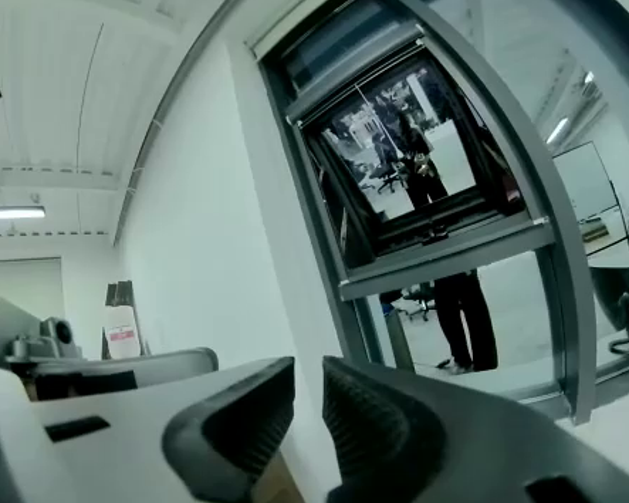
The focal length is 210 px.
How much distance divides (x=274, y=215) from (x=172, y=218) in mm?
828

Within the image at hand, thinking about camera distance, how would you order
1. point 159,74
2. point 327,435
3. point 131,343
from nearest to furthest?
point 327,435
point 159,74
point 131,343

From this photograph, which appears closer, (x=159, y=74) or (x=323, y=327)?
(x=323, y=327)

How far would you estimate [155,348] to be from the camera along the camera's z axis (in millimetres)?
1637

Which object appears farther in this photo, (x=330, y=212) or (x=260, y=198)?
(x=330, y=212)

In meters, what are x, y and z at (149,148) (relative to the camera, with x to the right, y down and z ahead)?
(-1.511, -0.959, 1.563)

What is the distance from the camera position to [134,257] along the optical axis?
194.4 cm

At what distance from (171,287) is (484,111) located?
1716 mm

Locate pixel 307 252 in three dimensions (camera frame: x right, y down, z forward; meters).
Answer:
(-0.026, 0.002, 0.799)

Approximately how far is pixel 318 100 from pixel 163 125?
1.342m

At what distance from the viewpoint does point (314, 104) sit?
0.834 metres

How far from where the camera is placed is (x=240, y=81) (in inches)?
31.73

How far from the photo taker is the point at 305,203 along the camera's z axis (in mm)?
849

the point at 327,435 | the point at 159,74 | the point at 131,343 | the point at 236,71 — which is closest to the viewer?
the point at 327,435

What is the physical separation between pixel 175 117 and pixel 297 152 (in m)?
1.040

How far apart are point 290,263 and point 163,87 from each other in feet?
5.257

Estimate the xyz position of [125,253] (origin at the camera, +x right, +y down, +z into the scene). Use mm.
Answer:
(-2601, 27, 2365)

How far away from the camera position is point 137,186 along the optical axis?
6.055 feet

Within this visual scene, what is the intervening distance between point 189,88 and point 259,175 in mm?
1035

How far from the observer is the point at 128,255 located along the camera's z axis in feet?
7.174

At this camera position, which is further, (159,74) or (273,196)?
(159,74)

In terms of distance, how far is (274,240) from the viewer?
67.5 cm

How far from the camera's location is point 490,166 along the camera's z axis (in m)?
0.641
